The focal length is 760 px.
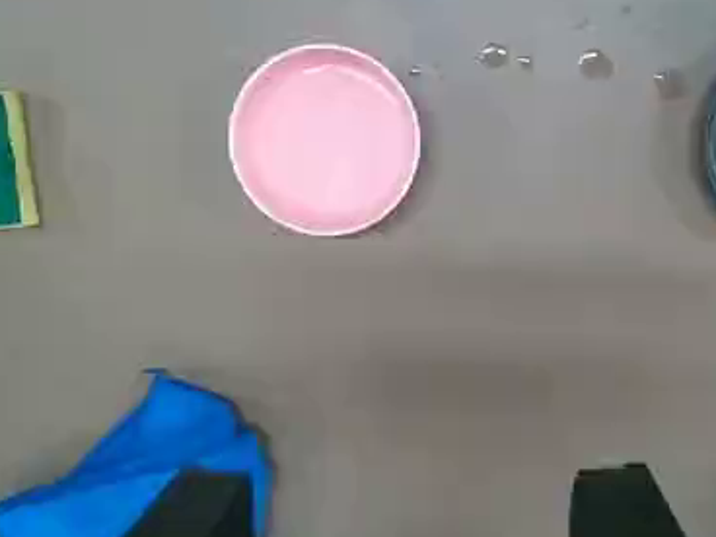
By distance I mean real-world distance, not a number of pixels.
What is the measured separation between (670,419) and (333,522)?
29.7 centimetres

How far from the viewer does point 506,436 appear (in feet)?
2.029

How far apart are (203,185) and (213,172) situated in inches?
0.53

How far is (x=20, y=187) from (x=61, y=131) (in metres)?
0.053

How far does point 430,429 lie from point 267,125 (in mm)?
277

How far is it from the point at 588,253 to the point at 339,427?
25.0cm

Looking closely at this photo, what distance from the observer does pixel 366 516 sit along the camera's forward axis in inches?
25.65

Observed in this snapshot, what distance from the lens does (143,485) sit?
629mm

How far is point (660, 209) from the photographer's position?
561mm

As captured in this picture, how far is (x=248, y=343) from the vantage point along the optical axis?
63.3cm

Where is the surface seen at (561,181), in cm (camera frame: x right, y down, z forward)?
(15.8, -6.7, 56.8)

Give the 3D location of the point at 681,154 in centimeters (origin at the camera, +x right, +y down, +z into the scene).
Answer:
(24.9, -8.8, 55.0)

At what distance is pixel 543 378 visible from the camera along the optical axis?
0.603 metres

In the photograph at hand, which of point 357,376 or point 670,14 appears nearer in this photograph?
point 670,14

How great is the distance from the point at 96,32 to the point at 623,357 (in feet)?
1.583

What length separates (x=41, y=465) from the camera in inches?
26.87

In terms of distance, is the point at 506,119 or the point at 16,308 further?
the point at 16,308

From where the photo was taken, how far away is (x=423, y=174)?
0.583 meters

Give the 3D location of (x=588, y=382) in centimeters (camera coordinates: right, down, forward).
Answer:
(18.8, 9.3, 59.9)

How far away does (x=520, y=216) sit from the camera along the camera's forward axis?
0.579m

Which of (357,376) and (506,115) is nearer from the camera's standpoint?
(506,115)
